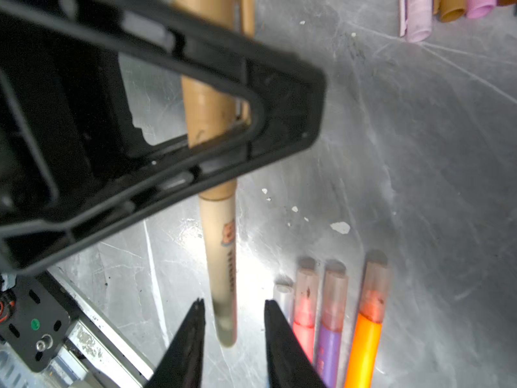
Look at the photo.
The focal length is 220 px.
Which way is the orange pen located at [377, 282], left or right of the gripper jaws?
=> Looks like right.
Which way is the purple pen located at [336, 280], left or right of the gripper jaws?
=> Looks like right.
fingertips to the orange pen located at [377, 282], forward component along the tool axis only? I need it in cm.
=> About 5 cm, forward only.
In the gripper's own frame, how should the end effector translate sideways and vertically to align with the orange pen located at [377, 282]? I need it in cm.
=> Move 10 cm right and 4 cm down.
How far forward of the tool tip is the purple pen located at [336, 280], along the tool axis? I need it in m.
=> 0.05 m forward.
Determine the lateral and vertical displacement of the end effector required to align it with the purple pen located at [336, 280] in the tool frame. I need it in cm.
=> It's 7 cm right and 4 cm down.
